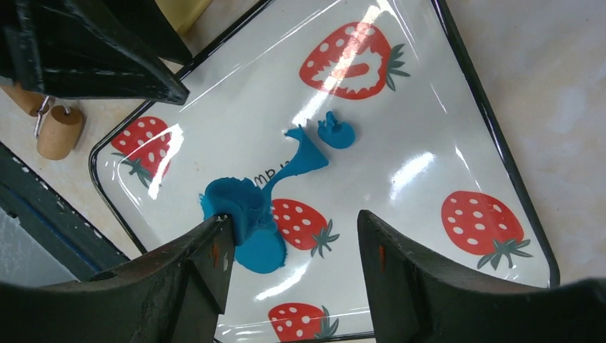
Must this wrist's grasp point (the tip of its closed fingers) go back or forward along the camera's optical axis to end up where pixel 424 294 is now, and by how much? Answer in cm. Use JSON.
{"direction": "back", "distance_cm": 7.9}

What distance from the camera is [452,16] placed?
167mm

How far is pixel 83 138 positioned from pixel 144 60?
21.2cm

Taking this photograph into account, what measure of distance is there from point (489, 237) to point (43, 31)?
0.931ft

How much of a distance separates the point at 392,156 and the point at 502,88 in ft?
0.239

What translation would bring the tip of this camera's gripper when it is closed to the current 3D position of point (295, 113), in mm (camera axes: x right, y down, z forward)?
(-2, -63, 74)

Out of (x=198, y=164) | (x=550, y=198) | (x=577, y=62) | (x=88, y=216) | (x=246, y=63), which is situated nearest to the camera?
(x=577, y=62)

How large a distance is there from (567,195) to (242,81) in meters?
0.222

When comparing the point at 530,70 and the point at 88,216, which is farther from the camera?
the point at 88,216

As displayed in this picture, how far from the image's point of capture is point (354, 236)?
246 mm

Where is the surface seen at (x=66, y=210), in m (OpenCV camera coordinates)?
(-0.309, 0.048, 0.398)

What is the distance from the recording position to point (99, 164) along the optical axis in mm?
331

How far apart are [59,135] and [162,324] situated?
315 mm

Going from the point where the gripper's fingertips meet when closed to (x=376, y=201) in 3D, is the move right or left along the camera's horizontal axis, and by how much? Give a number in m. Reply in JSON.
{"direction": "right", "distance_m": 0.058}

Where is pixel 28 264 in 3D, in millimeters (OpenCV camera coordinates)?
(-439, 144, 488)

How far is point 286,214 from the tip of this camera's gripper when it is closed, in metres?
0.114

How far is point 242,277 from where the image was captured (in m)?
0.315

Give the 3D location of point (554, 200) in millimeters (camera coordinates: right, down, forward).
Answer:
(152, 16, 184)

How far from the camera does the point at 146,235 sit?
1.152ft

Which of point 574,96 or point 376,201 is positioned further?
point 376,201

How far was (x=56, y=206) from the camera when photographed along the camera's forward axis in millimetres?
403

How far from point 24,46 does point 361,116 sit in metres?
0.183

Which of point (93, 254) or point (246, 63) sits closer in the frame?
point (246, 63)

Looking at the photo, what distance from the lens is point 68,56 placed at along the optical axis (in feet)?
0.548

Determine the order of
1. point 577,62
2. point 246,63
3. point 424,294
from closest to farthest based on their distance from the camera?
point 424,294
point 577,62
point 246,63

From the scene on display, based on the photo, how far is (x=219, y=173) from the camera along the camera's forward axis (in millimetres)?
272

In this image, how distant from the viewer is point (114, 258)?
0.399 m
